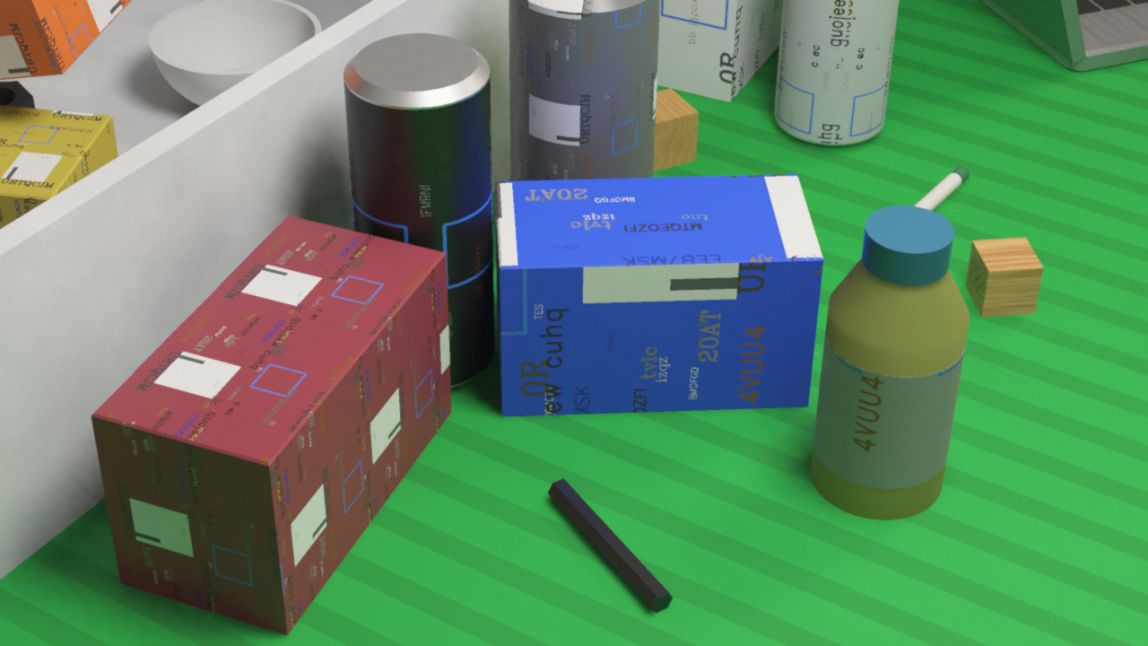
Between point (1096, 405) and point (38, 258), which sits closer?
point (38, 258)

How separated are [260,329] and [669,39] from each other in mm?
352

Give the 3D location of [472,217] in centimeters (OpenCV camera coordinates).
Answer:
(-3.8, -3.9, 70.2)

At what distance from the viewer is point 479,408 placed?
2.416 ft

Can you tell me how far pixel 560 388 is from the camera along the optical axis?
2.380 feet

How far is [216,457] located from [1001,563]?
0.276 m

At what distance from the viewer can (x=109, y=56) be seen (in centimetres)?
96.3

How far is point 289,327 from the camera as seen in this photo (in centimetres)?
65.0

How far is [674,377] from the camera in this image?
726 mm

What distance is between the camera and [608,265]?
694 millimetres

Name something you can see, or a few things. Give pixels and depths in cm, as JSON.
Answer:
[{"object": "box", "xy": [276, 422], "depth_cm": 60.8}]

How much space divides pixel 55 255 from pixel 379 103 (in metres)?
0.124

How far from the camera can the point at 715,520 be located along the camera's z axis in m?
0.685

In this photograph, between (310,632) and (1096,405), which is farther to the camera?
(1096,405)

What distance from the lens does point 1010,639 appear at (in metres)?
0.638

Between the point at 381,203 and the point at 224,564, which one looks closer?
the point at 224,564

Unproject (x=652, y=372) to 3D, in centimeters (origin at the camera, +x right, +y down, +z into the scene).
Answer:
(3.0, 1.9, 72.4)

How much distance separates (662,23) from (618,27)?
20.4cm
